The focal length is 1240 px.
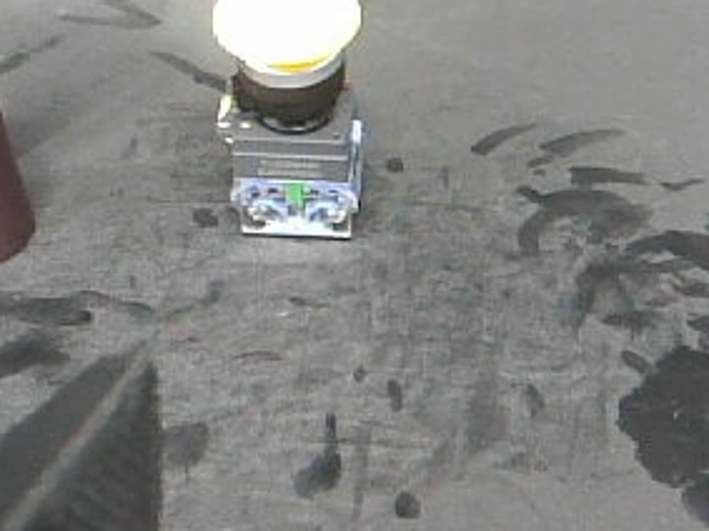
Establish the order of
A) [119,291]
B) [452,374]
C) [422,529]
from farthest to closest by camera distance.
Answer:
[119,291] → [452,374] → [422,529]

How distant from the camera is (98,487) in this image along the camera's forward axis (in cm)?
10.3

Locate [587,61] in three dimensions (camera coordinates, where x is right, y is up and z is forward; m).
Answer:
(0.081, 0.071, 0.425)

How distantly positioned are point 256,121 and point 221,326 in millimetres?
58

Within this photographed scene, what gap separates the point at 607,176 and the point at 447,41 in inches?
3.32

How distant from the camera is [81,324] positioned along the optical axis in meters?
0.355

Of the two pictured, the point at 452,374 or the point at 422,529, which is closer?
the point at 422,529

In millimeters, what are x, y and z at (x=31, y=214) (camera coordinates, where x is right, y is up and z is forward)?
(-94, 16, 375)

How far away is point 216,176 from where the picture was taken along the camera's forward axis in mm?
392

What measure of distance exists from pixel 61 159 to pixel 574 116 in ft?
0.543

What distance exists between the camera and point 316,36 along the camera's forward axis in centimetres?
32.2

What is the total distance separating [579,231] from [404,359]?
71 mm

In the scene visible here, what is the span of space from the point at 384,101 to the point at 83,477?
323 mm

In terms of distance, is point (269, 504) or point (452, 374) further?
point (452, 374)

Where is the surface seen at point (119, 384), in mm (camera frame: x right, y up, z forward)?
(-20, -10, 110)

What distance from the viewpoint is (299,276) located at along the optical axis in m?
0.365

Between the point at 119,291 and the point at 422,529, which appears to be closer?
the point at 422,529

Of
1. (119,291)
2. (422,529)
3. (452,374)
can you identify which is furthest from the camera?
(119,291)

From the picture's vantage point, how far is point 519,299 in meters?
0.356

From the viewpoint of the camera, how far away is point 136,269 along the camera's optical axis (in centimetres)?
36.8

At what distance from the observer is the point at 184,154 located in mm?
399

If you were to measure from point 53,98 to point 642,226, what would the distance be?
0.197m

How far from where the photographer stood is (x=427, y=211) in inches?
14.96
